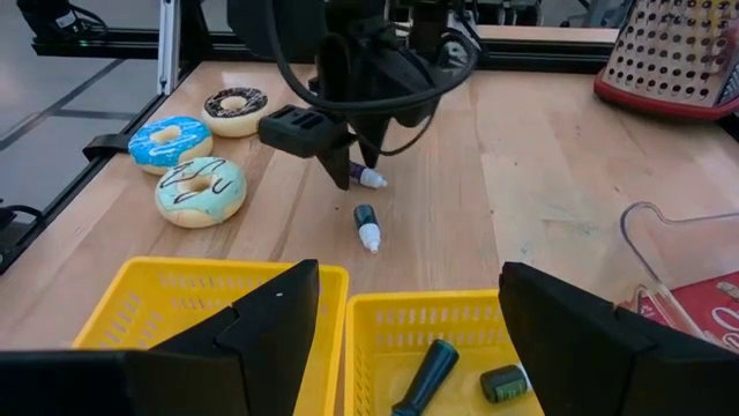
[INFO] forward gap from the jaw tips along the approach axis to the green bottle located at <366, 225>: 20.5 cm
[INFO] the green bottle located at <366, 225> offset left or right of the fingertips: 1.5 cm left
[INFO] approach-axis distance from fingertips to the purple bottle located at <370, 179>: 27.1 cm
